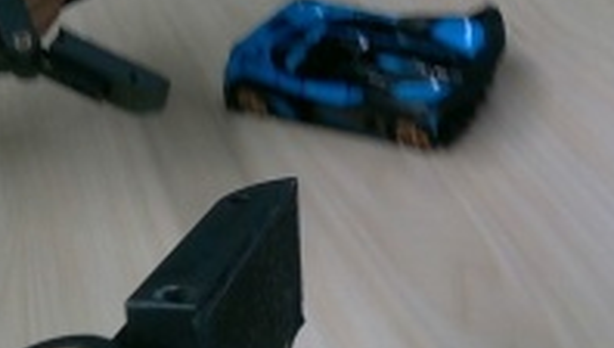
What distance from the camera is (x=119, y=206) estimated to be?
1.123 feet

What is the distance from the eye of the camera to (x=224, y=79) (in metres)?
0.352

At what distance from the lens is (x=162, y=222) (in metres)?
0.327

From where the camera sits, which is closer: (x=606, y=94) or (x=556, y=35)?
(x=606, y=94)

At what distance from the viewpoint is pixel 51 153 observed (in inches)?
15.10

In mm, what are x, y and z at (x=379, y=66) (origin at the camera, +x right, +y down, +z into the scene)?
(34, -50, 311)

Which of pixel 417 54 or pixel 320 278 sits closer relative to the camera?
pixel 320 278

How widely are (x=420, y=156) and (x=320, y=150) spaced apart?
4.9cm

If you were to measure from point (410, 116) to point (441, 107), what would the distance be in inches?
0.56

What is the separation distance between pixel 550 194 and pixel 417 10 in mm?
145

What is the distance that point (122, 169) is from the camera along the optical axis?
1.176ft

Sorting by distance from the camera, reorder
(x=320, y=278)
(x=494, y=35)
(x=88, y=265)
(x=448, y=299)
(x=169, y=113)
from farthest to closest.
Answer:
(x=169, y=113), (x=88, y=265), (x=494, y=35), (x=320, y=278), (x=448, y=299)

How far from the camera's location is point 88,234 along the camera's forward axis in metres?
0.338

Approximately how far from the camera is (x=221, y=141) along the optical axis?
0.348 m

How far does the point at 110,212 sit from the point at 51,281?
3.9 centimetres

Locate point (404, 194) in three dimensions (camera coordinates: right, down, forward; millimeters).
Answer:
(43, 9, 291)

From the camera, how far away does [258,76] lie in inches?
13.35

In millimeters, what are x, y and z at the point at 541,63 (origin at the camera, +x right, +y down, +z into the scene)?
(113, -53, 311)

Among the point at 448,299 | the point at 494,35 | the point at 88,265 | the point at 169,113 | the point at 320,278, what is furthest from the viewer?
the point at 169,113

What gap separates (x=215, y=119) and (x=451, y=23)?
13.0cm

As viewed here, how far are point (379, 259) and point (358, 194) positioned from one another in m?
0.037

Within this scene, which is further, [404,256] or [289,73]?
[289,73]

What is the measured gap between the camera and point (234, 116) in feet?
1.174
